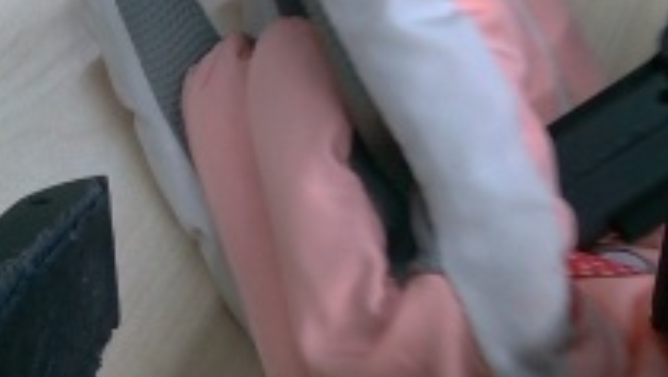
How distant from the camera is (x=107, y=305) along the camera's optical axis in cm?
9.7

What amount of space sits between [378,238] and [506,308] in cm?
2.2

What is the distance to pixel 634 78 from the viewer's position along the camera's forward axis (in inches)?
5.11

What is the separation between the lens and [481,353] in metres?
0.100

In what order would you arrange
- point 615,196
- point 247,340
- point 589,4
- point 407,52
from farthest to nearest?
point 589,4 > point 247,340 > point 615,196 > point 407,52

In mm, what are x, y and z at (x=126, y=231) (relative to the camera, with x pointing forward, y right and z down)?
(150, -45, 9)

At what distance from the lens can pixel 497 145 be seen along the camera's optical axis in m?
0.100

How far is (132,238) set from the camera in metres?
0.150

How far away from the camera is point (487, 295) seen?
10.0 cm

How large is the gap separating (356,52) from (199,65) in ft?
0.164

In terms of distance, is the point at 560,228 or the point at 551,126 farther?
the point at 551,126

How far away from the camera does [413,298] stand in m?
0.102

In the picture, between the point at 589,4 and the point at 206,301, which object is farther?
the point at 589,4

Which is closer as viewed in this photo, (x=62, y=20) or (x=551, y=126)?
(x=551, y=126)

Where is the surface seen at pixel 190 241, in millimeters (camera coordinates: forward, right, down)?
(153, -32, 12)

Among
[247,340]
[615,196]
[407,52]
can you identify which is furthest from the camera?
[247,340]

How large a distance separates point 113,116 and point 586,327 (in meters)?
0.113

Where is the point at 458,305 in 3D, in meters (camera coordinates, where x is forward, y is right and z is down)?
(0.100, 0.018, 0.017)

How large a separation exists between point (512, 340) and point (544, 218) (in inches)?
0.71

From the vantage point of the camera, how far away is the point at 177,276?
0.491ft

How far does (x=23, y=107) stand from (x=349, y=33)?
3.56 inches

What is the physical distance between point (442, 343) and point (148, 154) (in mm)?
81

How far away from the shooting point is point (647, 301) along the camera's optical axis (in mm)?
99
